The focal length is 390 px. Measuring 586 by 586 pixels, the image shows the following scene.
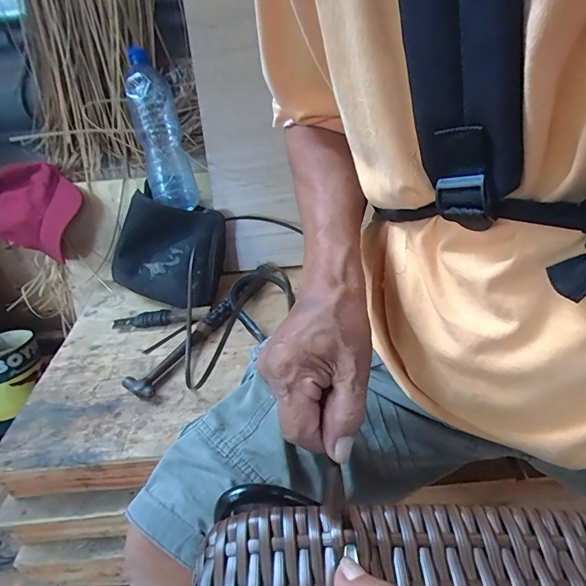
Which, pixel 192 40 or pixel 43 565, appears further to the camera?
pixel 192 40

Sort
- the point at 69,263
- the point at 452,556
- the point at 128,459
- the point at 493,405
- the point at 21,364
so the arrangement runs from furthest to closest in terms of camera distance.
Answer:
the point at 21,364 > the point at 69,263 > the point at 128,459 > the point at 493,405 > the point at 452,556

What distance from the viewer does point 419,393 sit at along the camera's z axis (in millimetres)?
331

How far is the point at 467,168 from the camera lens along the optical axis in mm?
206

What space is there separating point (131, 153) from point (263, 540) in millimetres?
761

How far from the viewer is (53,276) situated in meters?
0.78

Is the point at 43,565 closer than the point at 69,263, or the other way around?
the point at 43,565

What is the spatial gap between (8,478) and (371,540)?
1.519 ft

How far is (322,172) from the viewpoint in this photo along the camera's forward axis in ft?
1.08

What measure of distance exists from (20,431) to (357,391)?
0.48 metres

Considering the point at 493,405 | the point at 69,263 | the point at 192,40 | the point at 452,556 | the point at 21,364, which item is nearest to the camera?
the point at 452,556

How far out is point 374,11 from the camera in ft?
0.62

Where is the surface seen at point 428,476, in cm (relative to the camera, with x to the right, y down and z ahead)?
(13.2, 18.0, 38.1)

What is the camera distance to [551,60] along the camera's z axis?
154 millimetres

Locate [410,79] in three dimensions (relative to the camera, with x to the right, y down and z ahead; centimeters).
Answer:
(6.0, -10.9, 19.8)

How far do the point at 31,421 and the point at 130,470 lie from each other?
0.16m

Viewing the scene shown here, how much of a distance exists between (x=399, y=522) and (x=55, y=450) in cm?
42.9

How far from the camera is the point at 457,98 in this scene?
188mm

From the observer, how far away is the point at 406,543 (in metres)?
0.21

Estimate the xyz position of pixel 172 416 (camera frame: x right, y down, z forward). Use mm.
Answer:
(-152, 156, 491)

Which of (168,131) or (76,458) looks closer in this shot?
(76,458)

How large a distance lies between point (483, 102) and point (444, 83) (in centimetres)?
2.1

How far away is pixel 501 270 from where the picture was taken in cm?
22.4
